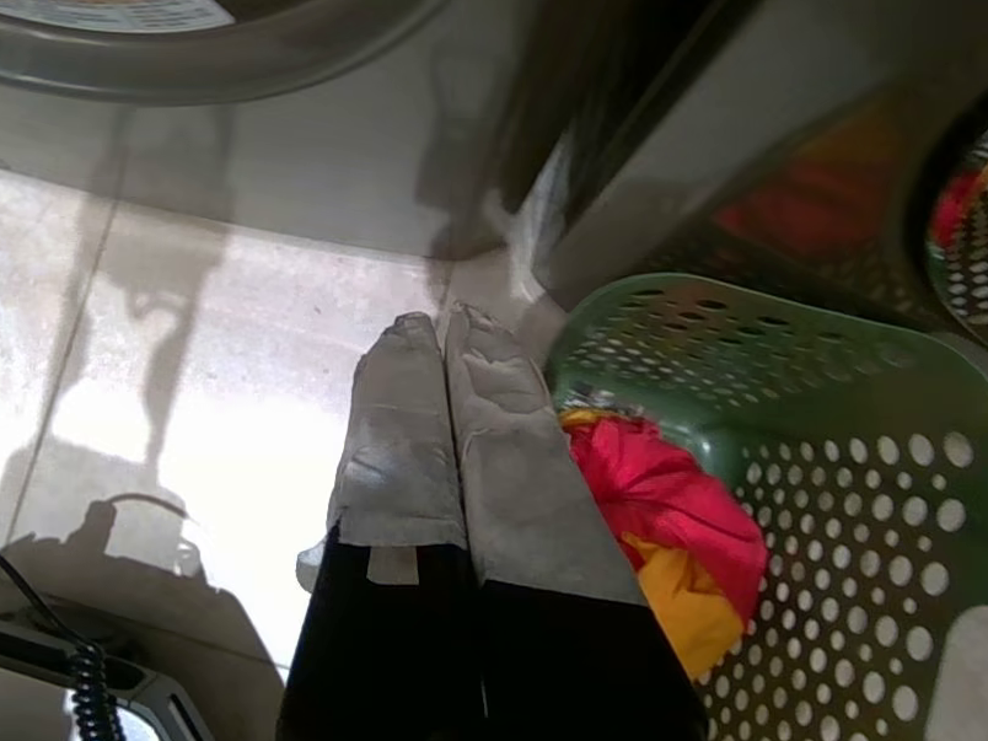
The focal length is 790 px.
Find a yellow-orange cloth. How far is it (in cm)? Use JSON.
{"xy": [691, 615], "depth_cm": 60.0}
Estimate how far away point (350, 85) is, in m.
0.391
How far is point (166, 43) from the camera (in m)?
0.439
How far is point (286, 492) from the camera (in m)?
0.732
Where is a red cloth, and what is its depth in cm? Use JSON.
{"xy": [666, 500], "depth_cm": 60.2}
